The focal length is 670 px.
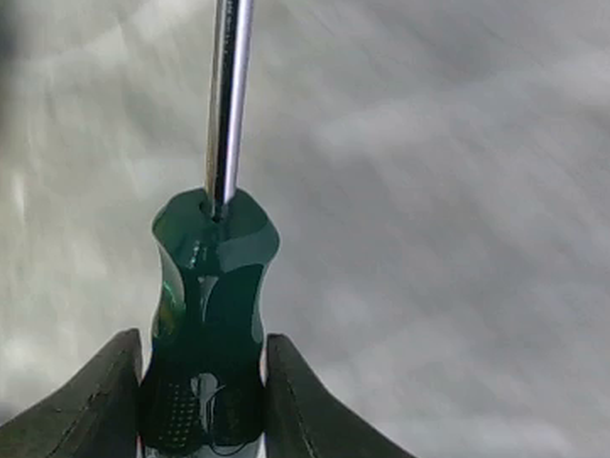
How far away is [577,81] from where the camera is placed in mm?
146

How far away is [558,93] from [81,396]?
11.4cm

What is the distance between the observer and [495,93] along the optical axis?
0.146 meters

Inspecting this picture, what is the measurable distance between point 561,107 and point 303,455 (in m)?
0.103

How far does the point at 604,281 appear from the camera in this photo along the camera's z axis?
0.182 meters

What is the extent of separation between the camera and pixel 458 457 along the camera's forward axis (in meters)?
0.231

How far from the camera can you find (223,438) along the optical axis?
12.0 cm

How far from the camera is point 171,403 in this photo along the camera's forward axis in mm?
116

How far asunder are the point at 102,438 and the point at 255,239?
1.51 inches

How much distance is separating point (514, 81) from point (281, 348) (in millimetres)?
74

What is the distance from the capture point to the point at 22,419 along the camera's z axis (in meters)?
0.087

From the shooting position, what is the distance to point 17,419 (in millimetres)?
87

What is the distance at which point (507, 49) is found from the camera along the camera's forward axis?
140 millimetres

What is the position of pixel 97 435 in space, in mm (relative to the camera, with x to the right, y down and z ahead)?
(-28, 28, 85)

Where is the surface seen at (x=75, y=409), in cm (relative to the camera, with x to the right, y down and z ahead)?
(-3.3, 2.6, 9.1)

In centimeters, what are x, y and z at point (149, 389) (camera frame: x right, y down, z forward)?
(-2.9, 3.0, 11.9)
